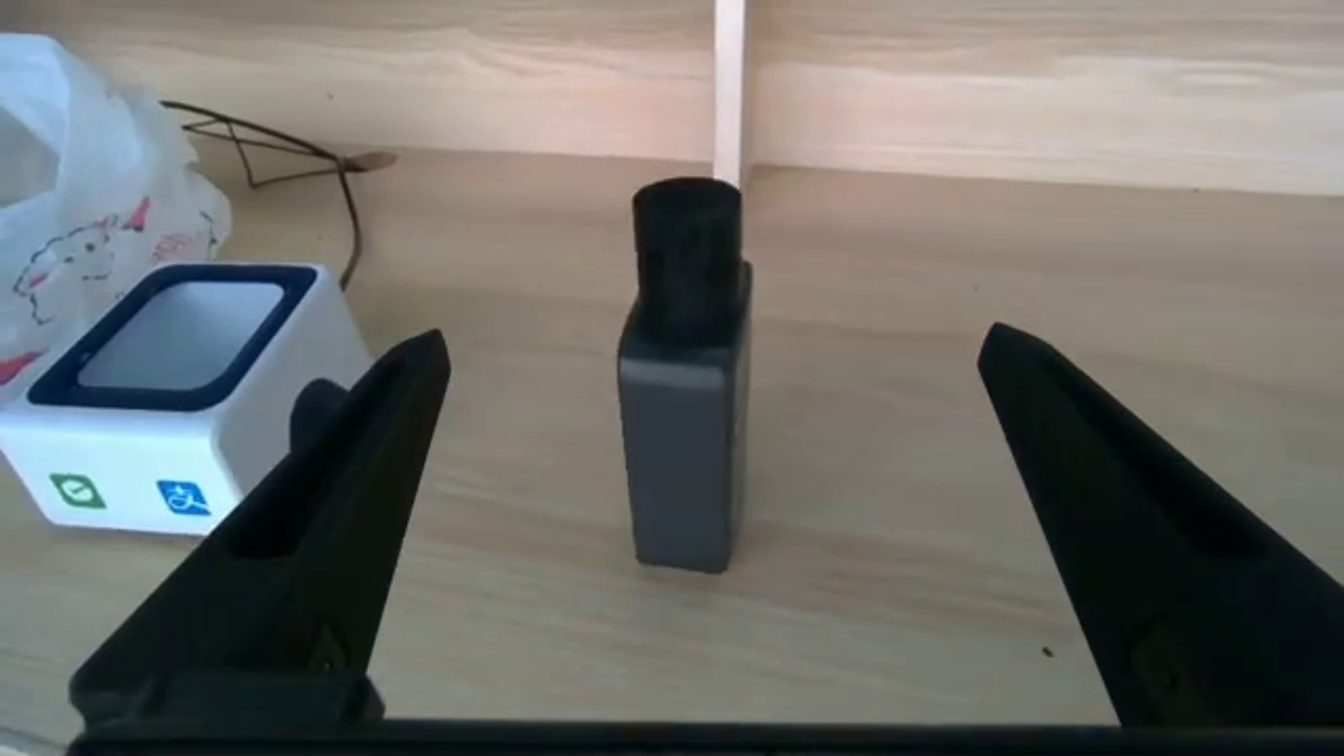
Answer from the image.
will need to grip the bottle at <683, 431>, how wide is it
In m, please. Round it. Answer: ~0.04 m
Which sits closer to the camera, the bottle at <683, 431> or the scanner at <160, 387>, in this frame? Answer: the bottle
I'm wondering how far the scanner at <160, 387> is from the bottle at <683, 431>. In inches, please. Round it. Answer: ~8 in
